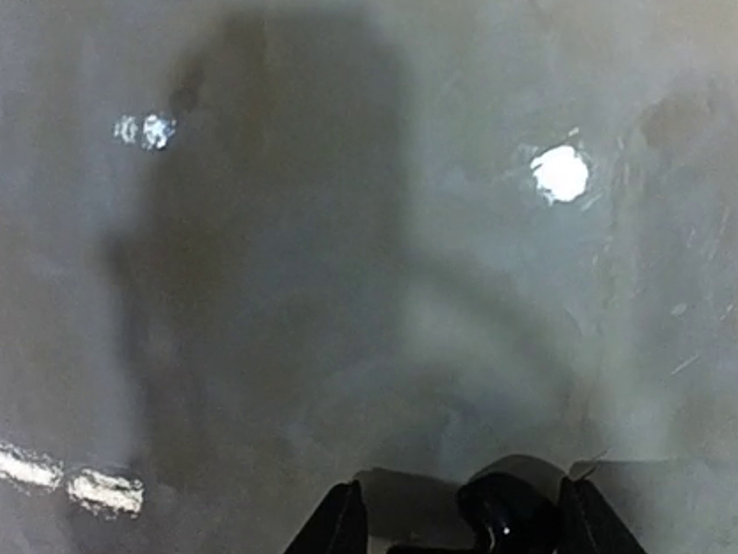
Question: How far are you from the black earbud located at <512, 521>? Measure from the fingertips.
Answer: About 0.9 cm.

